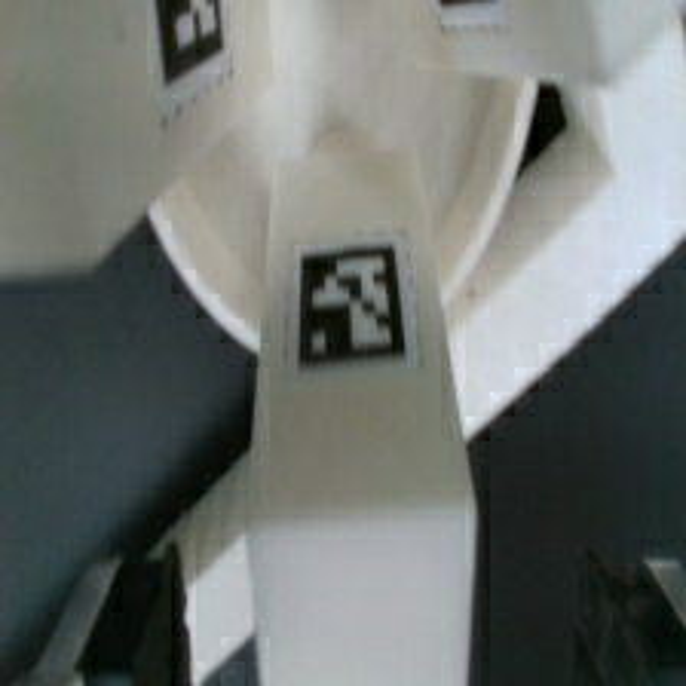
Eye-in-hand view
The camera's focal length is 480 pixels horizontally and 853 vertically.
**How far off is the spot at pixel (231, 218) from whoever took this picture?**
0.139 metres

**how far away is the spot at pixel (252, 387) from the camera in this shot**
0.170 metres

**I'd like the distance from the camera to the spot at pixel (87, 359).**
0.166 metres

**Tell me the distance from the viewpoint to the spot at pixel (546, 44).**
0.063 metres

